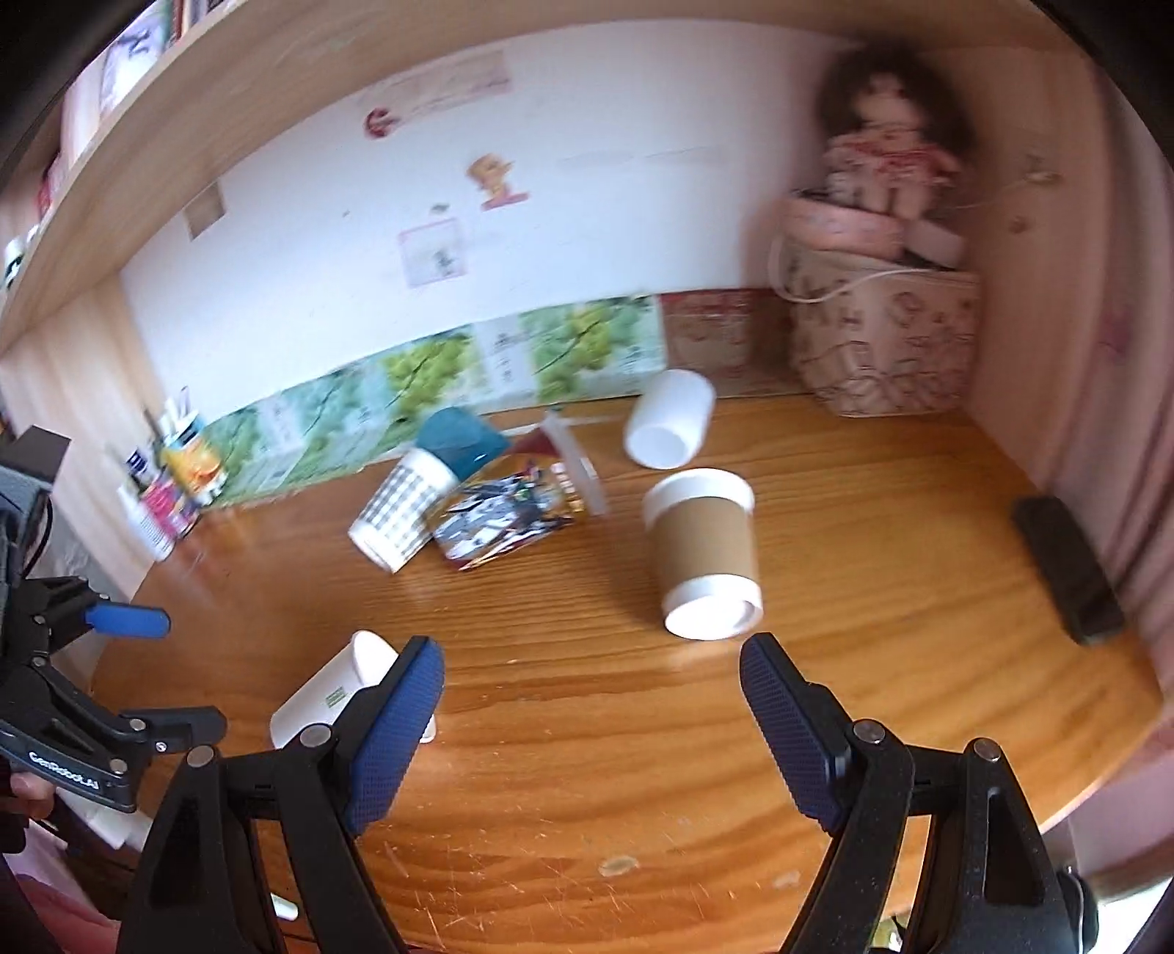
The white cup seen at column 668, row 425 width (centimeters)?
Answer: ~6.8 cm
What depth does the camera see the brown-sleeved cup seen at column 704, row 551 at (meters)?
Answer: ~0.242 m
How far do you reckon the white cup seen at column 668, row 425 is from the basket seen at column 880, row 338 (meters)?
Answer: ~0.237 m
